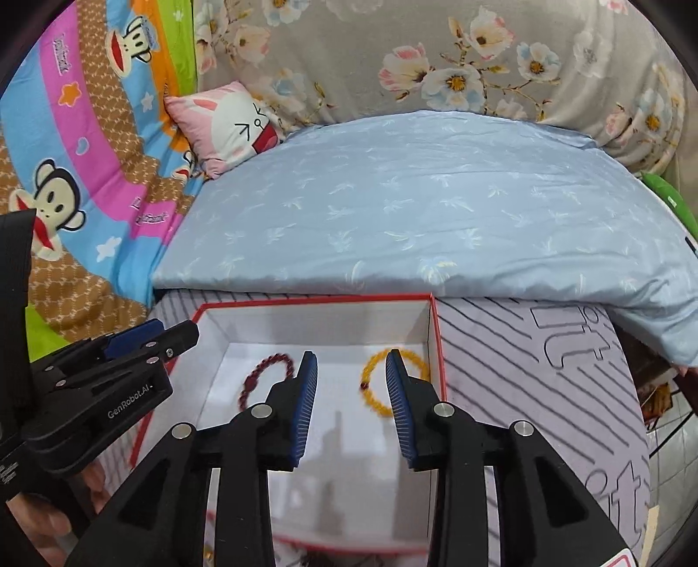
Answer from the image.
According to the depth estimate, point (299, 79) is 72.9 centimeters from the camera.
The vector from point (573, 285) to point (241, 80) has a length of 117.0 centimeters.
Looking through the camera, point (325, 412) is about 21.6 centimeters away.
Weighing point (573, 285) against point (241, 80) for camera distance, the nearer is point (573, 285).
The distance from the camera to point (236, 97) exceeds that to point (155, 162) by 18.4 centimeters.
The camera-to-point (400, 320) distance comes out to 22.8 centimeters.
